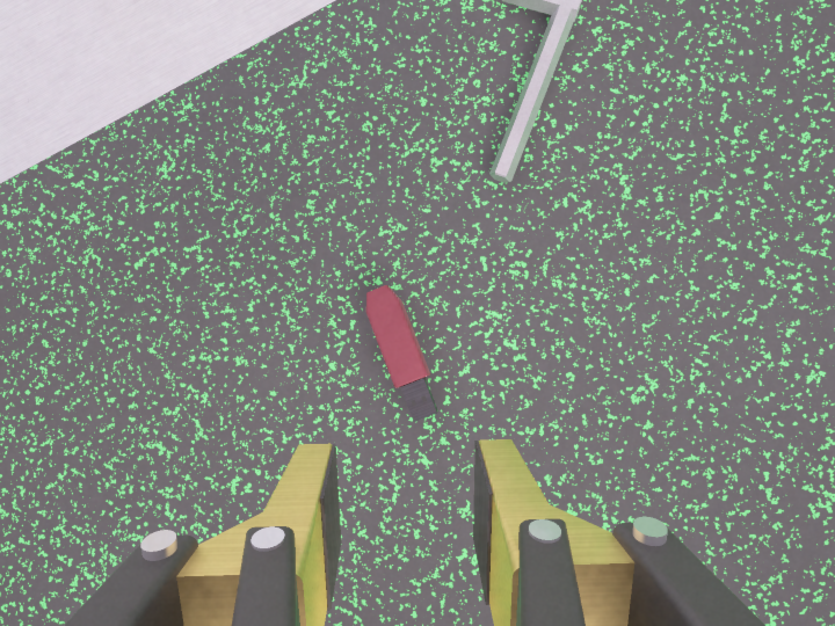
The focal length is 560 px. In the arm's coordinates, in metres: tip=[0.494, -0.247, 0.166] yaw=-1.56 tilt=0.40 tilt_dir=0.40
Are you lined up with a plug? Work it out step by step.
Plug: pixel (400, 350)
Going straight down, the gripper lands at: (439, 442)
Error right in the picture ≈ -0.011 m
Error up in the picture ≈ 0.030 m
Picture right, in the arm's axes = (cos(yaw), sin(yaw)) = (cos(-1.56), sin(-1.56)) = (0.011, -1.000)
Picture up, in the arm's axes = (-sin(yaw), cos(yaw)) = (1.000, 0.011)
Move = error right × picture right + error up × picture up = -0.011 × (0.011, -1.000) + 0.030 × (1.000, 0.011) = (0.030, 0.011) m
New position = tip + move = (0.494, -0.247) + (0.030, 0.011) = (0.524, -0.236) m
Distance to move = √(0.030² + 0.011²) = 0.032 m
Lined up (within 0.02 m)? 0.032 ≥ 0.02, so no
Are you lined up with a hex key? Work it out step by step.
Hex key: pixel (535, 81)
Going straight down, the gripper lands at: (439, 442)
Error right in the picture ≈ 0.034 m
Error up in the picture ≈ 0.118 m
Picture right, in the arm's axes = (cos(yaw), sin(yaw)) = (cos(-1.56), sin(-1.56)) = (0.011, -1.000)
Picture up, in the arm's axes = (-sin(yaw), cos(yaw)) = (1.000, 0.011)
Move = error right × picture right + error up × picture up = 0.034 × (0.011, -1.000) + 0.118 × (1.000, 0.011) = (0.118, -0.033) m
New position = tip + move = (0.494, -0.247) + (0.118, -0.033) = (0.612, -0.280) m
Distance to move = √(0.118² + (-0.033)²) = 0.123 m
Lined up (within 0.02 m)? 0.123 ≥ 0.02, so no
